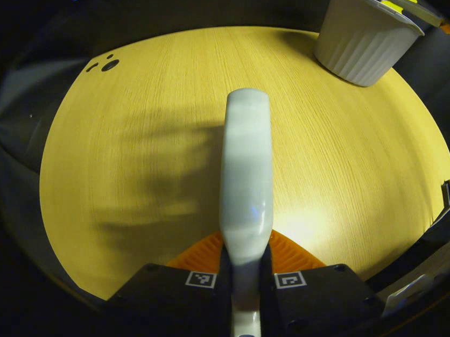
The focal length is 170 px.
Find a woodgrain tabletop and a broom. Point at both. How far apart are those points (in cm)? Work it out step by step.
Woodgrain tabletop: at (340, 159), depth ≈ 20.9 cm
Broom: at (246, 170), depth ≈ 10.6 cm
Difference across the image ≈ 13.1 cm
Depth difference = 20.9 − 10.6 = 10.3 cm
Distance = √(difference across the image² + depth difference²) = √(13.1² + 10.3²) = 16.7 cm
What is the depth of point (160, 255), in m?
0.150
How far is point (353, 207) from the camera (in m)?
0.185
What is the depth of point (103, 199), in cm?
16.6
